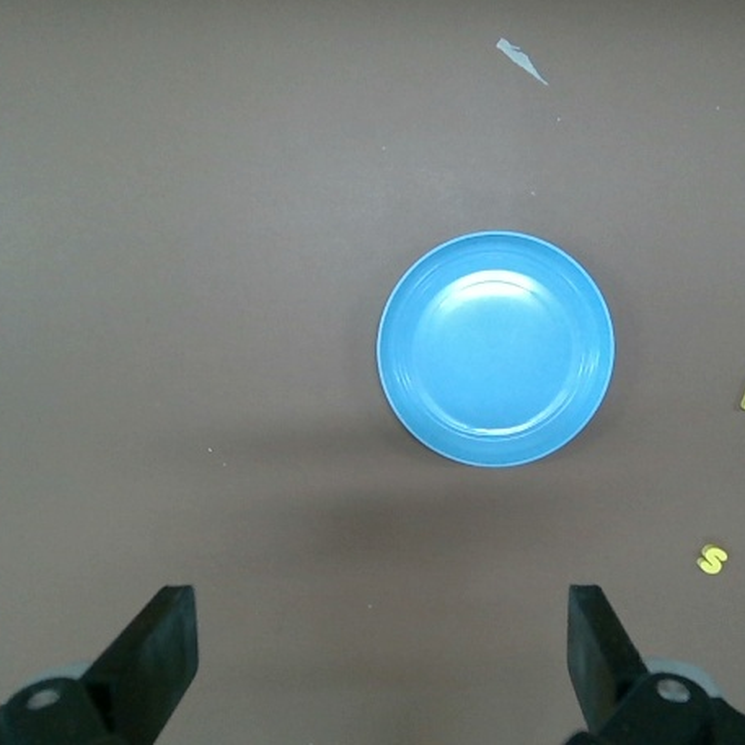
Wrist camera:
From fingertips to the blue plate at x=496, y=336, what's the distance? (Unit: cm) 39.7
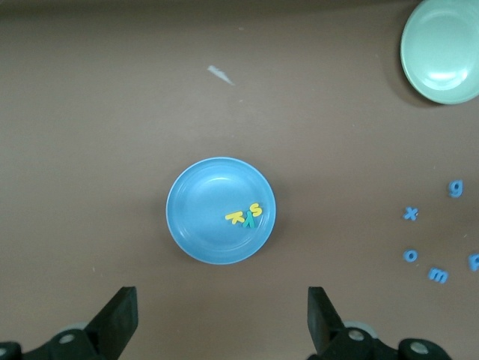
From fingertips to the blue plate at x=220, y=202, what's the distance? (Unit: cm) 38.1
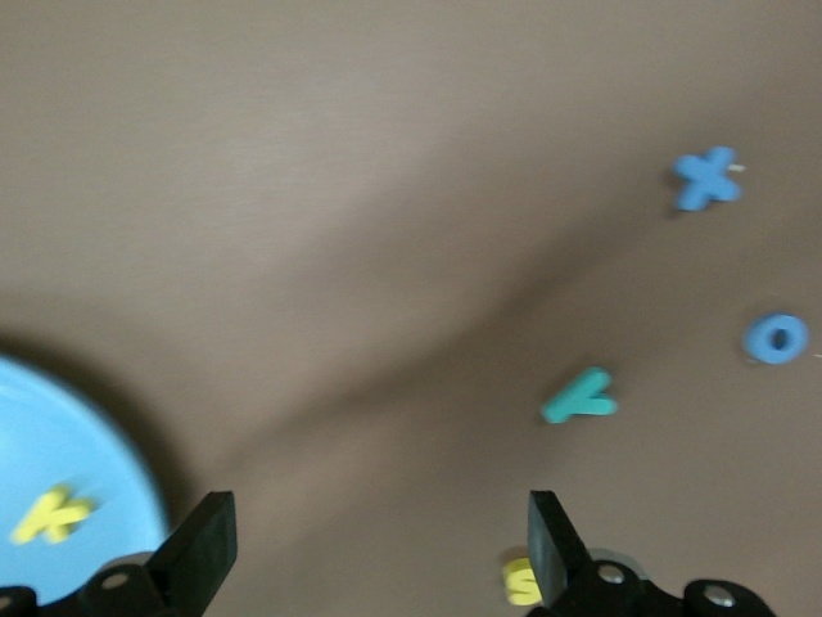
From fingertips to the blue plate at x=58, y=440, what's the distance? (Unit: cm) 17.6
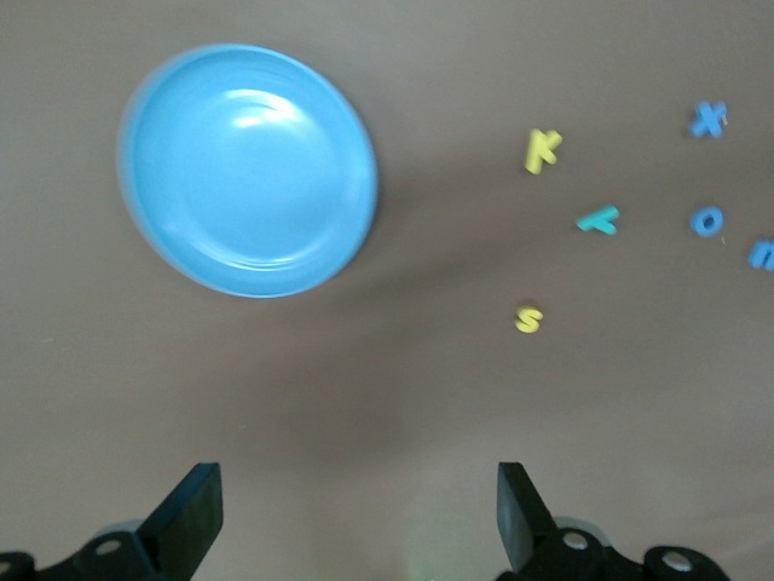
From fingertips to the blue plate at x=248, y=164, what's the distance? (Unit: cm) 30.1
